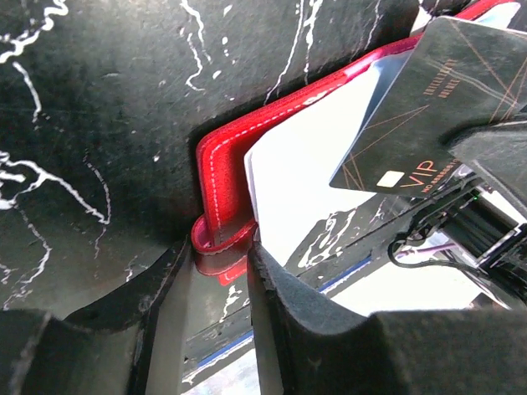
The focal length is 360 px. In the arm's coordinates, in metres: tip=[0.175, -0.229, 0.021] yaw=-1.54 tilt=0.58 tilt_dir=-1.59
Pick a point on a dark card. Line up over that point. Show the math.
Dark card: pixel (452, 85)
Going straight down, the gripper lands at: (216, 240)
Error right in the image ≈ 0.088 m
Error up in the image ≈ 0.052 m
Image right, in the arm's axes = (cos(yaw), sin(yaw)) = (cos(-1.54), sin(-1.54)) = (0.031, -1.000)
Image up, in the arm's axes = (-sin(yaw), cos(yaw)) = (1.000, 0.031)
Move = error right × image right + error up × image up = 0.088 × (0.031, -1.000) + 0.052 × (1.000, 0.031) = (0.055, -0.086) m
Target = tip + move = (0.175, -0.229) + (0.055, -0.086) = (0.230, -0.315) m
Length of the move = √(0.055² + (-0.086)²) = 0.102 m
Lined up before moving (within 0.02 m)? 0.102 ≥ 0.02, so no
